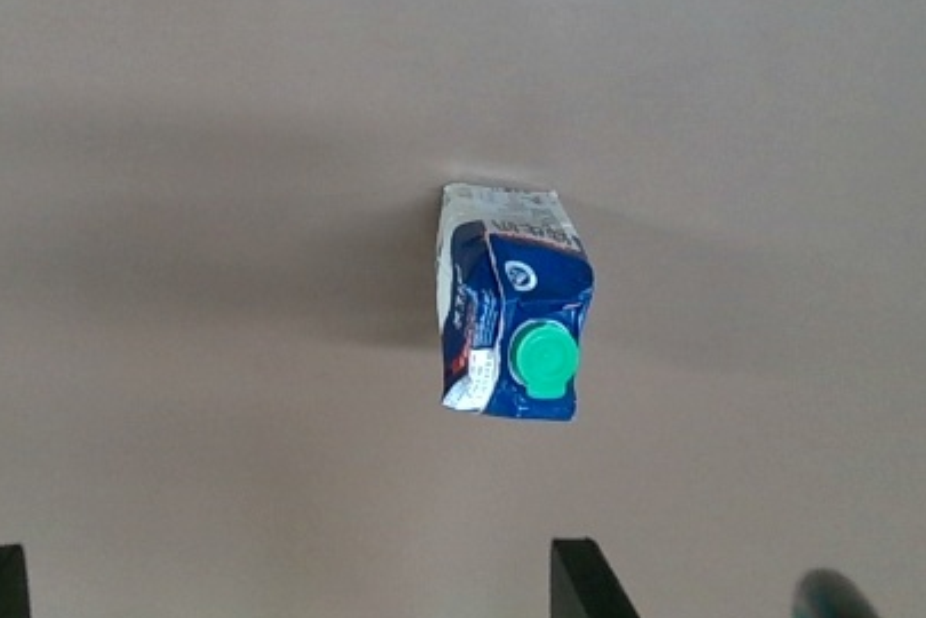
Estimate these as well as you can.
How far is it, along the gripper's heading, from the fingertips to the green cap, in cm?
25.0
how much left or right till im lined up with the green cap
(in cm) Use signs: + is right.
10.5
